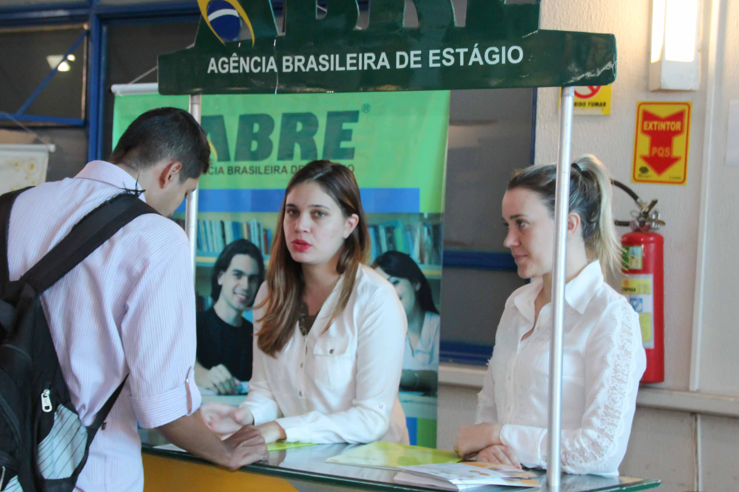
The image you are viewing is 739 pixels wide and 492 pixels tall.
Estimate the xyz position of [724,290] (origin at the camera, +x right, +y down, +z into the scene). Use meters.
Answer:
(1.40, 0.17, 3.42)

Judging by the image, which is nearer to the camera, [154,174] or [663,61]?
[154,174]

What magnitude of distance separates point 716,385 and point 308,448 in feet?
6.85

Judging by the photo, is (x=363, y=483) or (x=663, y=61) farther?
(x=663, y=61)

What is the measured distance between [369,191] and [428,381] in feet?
2.43

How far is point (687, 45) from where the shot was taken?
3.37 metres

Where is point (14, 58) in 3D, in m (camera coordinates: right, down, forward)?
(-2.13, -1.13, 4.99)

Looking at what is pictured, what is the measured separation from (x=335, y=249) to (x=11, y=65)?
3466mm

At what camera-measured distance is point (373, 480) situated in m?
1.71

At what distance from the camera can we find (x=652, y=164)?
352 cm

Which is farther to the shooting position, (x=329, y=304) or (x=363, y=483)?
(x=329, y=304)

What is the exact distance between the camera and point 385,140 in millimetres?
3222

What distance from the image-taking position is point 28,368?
1.46 m

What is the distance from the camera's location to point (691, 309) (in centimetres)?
347

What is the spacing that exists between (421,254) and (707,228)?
1186 mm

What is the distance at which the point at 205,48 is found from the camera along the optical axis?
2.14 metres

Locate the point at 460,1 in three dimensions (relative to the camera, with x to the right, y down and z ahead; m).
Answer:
(0.44, -1.18, 4.08)

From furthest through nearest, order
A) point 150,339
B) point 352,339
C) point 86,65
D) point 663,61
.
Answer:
point 86,65, point 663,61, point 352,339, point 150,339

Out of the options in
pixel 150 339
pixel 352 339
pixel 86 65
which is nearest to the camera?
pixel 150 339

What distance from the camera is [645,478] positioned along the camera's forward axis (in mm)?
2532

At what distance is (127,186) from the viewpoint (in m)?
1.72

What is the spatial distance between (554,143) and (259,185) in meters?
1.30

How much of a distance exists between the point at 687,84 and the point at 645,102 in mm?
186
